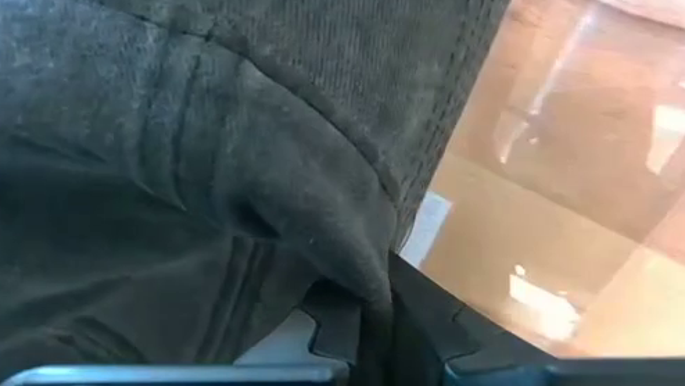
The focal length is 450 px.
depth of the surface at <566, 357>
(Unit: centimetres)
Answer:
Approx. 14.2 cm.
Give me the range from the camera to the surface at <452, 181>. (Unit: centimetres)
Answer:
Approx. 15.6 cm.
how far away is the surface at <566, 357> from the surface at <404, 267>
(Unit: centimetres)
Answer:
Approx. 8.5 cm.
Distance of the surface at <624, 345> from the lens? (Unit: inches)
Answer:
Approx. 5.3 in.
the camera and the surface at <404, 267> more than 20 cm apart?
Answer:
No.
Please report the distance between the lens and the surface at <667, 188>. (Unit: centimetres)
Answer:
Approx. 12.7 cm.
